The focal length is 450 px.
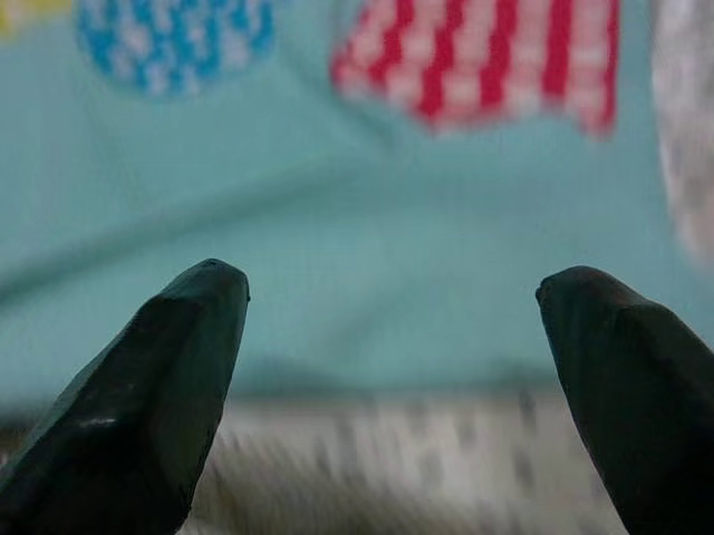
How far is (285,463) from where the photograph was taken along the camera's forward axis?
0.458 ft

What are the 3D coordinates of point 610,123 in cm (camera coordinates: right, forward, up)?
(10.2, 18.3, 5.6)

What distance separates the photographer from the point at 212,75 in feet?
0.73

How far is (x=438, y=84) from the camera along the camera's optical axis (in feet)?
0.67

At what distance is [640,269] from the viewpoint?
0.15 meters

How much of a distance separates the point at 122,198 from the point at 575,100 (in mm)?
192

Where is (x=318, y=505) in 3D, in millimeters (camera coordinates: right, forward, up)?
(-12, 134, -73)

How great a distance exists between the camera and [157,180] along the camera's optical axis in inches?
7.30

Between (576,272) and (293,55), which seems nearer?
(576,272)

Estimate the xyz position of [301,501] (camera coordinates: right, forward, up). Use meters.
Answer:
(-0.017, 0.136, -0.072)

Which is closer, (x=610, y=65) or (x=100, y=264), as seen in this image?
(x=100, y=264)

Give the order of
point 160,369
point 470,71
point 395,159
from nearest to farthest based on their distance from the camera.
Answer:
1. point 160,369
2. point 395,159
3. point 470,71

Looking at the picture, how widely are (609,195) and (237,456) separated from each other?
0.512 ft

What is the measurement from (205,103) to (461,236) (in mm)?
137

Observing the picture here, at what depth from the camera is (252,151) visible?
0.19 m

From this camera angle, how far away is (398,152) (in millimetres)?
182

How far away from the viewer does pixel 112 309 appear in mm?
155

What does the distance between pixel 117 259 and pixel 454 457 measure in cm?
13.4

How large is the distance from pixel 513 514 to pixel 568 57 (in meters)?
0.19

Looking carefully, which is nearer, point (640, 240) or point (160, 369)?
point (160, 369)

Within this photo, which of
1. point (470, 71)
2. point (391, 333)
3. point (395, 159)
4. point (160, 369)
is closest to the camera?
point (160, 369)

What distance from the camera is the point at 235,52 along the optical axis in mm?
230

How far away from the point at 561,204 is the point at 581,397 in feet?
0.31
